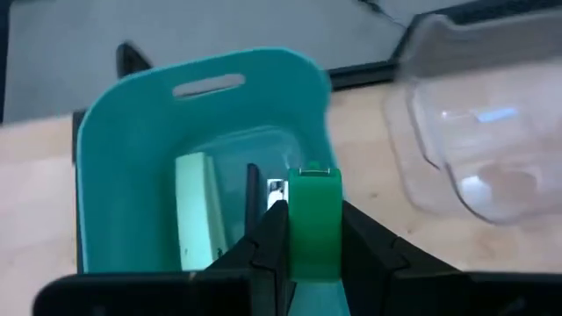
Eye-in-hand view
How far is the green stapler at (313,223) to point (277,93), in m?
Close to 0.198m.
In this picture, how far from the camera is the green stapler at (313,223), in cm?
That's 8.8cm.
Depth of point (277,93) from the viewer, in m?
It's about 0.266m away.
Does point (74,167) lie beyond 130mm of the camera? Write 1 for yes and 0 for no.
1
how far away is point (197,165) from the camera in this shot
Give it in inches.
10.8in or so.
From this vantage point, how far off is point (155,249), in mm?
I'd estimate 255mm.
